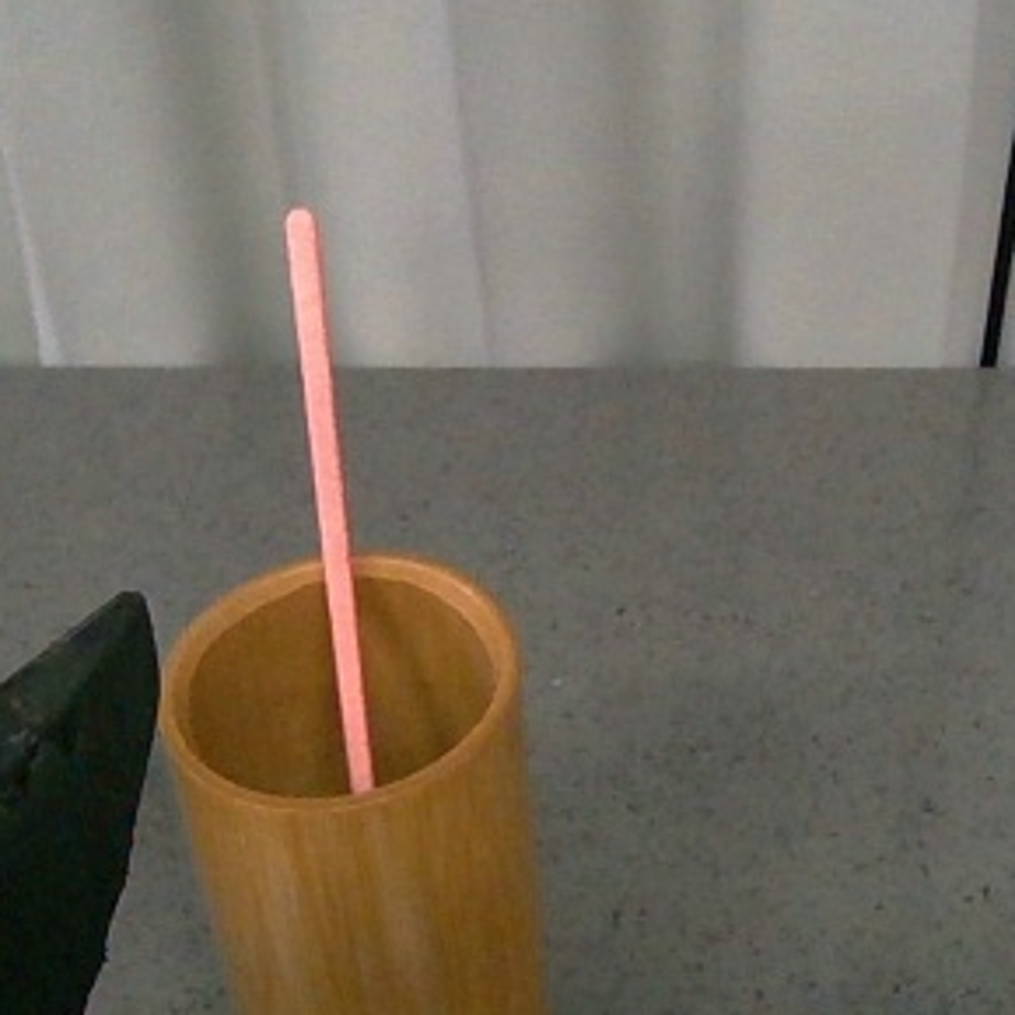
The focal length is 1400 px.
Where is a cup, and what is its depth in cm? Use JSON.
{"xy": [369, 915], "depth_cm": 28.7}
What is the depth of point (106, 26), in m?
0.59
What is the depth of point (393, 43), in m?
0.58
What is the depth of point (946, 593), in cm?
51.6
